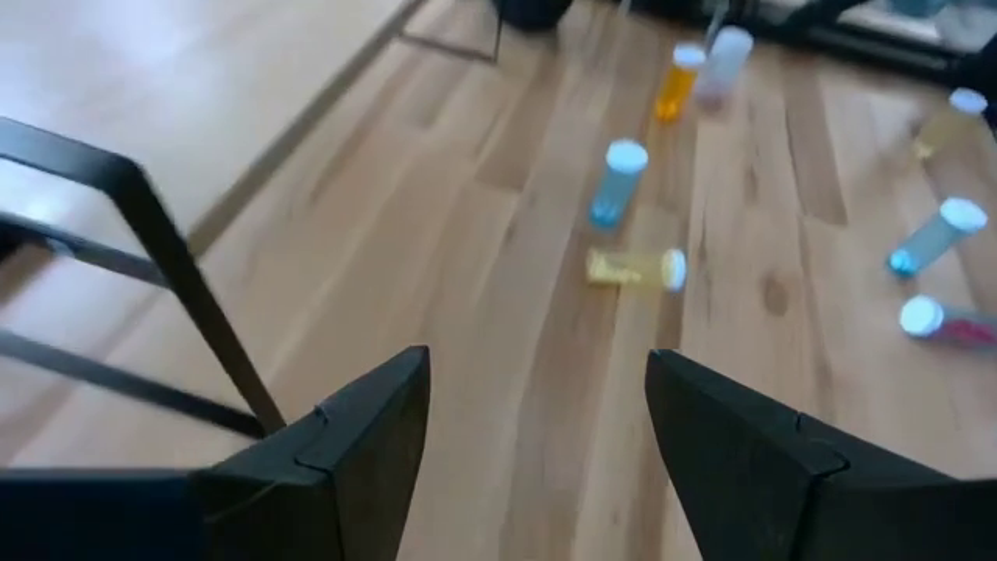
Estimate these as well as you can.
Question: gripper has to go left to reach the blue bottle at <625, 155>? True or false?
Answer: false

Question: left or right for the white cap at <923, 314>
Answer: right

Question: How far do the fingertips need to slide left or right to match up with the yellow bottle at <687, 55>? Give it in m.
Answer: right 0.151

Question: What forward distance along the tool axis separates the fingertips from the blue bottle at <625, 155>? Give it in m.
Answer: 0.255

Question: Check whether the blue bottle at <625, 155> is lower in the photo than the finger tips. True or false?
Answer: false

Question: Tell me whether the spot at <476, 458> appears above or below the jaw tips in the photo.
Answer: below

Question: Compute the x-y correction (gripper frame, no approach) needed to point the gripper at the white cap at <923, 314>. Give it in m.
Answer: right 0.281 / down 0.082

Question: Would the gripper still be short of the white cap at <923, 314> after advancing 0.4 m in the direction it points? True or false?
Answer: false

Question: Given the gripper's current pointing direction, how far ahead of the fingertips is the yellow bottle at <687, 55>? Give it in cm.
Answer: 38.5

